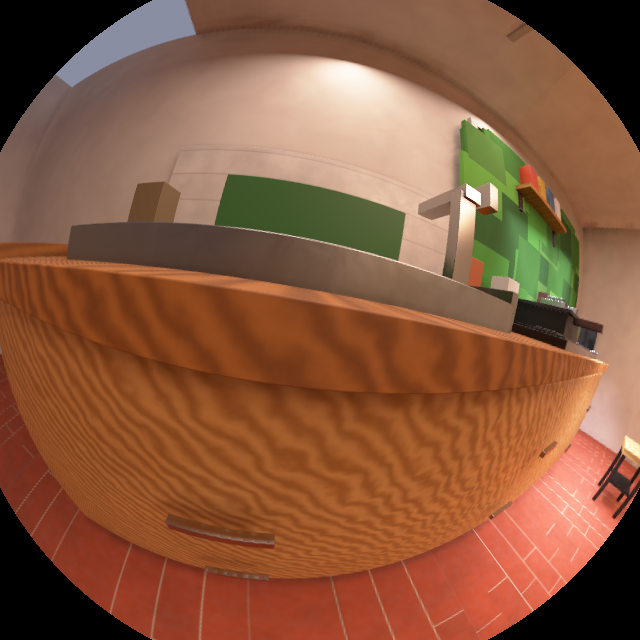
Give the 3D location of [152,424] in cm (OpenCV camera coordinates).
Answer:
(-19.6, 12.2, 18.1)

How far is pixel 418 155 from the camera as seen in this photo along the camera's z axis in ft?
2.77

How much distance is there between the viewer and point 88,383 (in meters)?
0.16

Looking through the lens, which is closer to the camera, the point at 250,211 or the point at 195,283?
the point at 195,283

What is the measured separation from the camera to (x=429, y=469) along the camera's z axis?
0.865 feet

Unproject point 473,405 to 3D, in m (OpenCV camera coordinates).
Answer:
(0.224, 0.125, 0.246)

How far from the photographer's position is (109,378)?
162 mm

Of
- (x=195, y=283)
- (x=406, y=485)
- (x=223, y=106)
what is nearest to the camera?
(x=195, y=283)

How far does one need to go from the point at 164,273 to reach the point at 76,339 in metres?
0.18

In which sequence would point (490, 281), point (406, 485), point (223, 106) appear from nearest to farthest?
1. point (406, 485)
2. point (223, 106)
3. point (490, 281)

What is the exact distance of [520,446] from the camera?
0.34 m

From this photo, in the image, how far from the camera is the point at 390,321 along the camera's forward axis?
141 millimetres

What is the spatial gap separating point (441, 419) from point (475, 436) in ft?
0.42

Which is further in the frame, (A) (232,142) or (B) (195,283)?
(A) (232,142)

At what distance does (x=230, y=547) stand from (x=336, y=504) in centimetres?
31.7

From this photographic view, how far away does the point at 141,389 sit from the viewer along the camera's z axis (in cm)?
17.2

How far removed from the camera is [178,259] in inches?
8.86

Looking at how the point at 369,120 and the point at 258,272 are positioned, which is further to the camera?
the point at 369,120

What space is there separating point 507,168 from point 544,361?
1.62 meters

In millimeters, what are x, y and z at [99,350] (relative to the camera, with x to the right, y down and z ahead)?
(-250, 35, 154)

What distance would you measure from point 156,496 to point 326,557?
439 mm

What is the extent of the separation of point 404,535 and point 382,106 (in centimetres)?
180.2

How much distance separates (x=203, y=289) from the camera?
11.9cm
